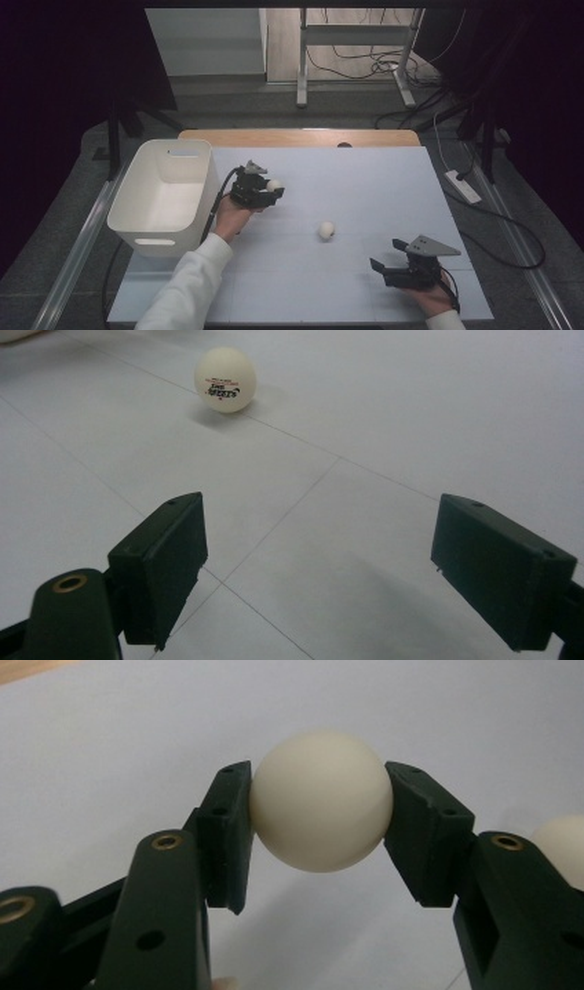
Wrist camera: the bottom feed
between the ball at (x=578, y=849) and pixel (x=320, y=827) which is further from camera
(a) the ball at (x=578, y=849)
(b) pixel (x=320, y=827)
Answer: a
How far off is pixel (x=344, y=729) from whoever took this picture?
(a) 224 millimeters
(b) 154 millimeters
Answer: a
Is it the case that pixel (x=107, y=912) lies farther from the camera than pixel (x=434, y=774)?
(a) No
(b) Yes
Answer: a
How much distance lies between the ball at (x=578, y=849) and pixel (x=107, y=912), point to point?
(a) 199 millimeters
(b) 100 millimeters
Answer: a
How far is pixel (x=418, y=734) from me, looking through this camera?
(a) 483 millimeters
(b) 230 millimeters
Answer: b
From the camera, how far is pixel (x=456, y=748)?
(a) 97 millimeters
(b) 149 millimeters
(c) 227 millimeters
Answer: c
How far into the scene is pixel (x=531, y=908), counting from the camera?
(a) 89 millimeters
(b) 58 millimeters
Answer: b
